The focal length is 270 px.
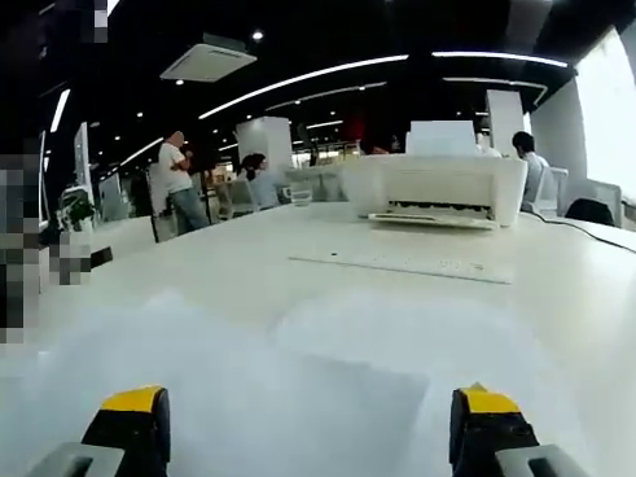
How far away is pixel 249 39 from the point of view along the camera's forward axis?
8.957 feet

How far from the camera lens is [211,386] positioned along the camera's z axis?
0.14 metres

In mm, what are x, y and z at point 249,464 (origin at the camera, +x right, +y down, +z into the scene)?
(-31, 102, 89)

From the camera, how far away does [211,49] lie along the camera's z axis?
236.8cm

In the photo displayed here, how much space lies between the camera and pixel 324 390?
13.8 cm

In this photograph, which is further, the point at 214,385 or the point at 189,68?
the point at 189,68

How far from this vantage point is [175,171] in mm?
2670

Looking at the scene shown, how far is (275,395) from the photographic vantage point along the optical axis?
0.14 meters

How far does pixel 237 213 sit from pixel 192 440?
3263 mm

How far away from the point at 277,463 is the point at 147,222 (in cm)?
211.2

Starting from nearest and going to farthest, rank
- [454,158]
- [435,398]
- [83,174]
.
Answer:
1. [435,398]
2. [454,158]
3. [83,174]

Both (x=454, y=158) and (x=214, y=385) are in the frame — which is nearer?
(x=214, y=385)

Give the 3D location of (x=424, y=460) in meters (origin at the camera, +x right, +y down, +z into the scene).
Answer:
(0.049, 0.096, 0.083)

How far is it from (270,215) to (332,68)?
3.96m

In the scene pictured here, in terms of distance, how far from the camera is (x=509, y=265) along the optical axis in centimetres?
29.0

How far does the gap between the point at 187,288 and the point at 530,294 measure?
1.302 ft

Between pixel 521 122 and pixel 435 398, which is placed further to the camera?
pixel 521 122

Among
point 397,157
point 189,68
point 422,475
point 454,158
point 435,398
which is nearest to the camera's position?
point 422,475

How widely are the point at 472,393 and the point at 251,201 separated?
3082mm

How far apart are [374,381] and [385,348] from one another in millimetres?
35

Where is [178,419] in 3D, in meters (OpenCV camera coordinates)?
(-0.079, 0.100, 0.114)

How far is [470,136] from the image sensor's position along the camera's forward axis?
2.322 feet

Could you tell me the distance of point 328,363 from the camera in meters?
0.16
